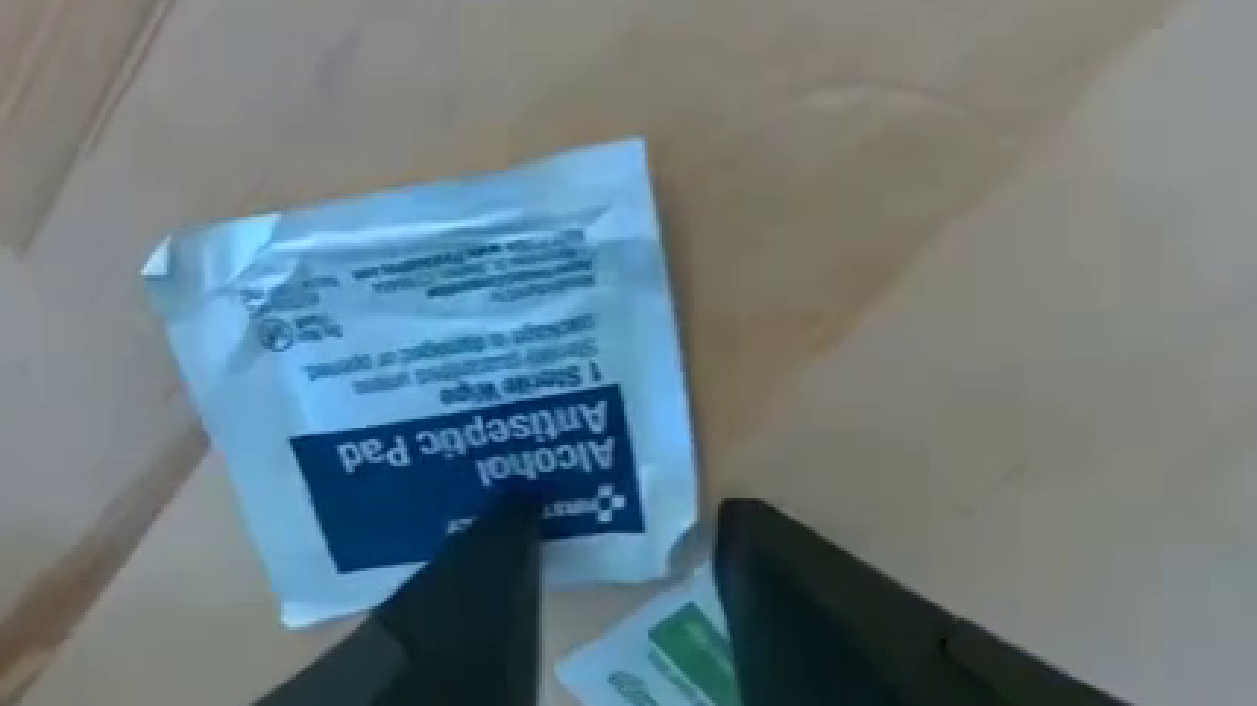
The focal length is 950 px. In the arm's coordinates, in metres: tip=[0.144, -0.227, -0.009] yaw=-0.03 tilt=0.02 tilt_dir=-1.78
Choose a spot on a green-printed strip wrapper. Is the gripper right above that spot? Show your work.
Green-printed strip wrapper: pixel (649, 686)
Going straight down, the gripper lands at: (647, 543)
Offset right in the picture ≈ 0.001 m
Offset up in the picture ≈ -0.021 m
Picture right, in the arm's axes = (cos(yaw), sin(yaw)) = (cos(-0.03), sin(-0.03)) = (1.000, -0.030)
Picture up, in the arm's axes = (-sin(yaw), cos(yaw)) = (0.030, 1.000)
Move = offset right * picture right + offset up * picture up = 0.001 * (1.000, -0.030) + (-0.021) * (0.030, 1.000) = (0.000, -0.021) m
Goal = tip + move = (0.144, -0.227) + (0.000, -0.021) = (0.144, -0.248) m
Length of the move = sqrt(0.000^2 + (-0.021)^2) = 0.021 m
Lined up (within 0.02 m)? 0.021 >= 0.02, so no
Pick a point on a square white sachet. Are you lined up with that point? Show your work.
Square white sachet: pixel (440, 385)
Going straight down, the gripper lands at: (647, 543)
Offset right in the picture ≈ -0.023 m
Offset up in the picture ≈ 0.019 m
Picture right, in the arm's axes = (cos(yaw), sin(yaw)) = (cos(-0.03), sin(-0.03)) = (1.000, -0.030)
Picture up, in the arm's axes = (-sin(yaw), cos(yaw)) = (0.030, 1.000)
Move = offset right * picture right + offset up * picture up = -0.023 * (1.000, -0.030) + 0.019 * (0.030, 1.000) = (-0.022, 0.020) m
Goal = tip + move = (0.144, -0.227) + (-0.022, 0.020) = (0.122, -0.207) m
Length of the move = sqrt((-0.022)^2 + 0.020^2) = 0.030 m
Lined up (within 0.02 m)? 0.030 >= 0.02, so no
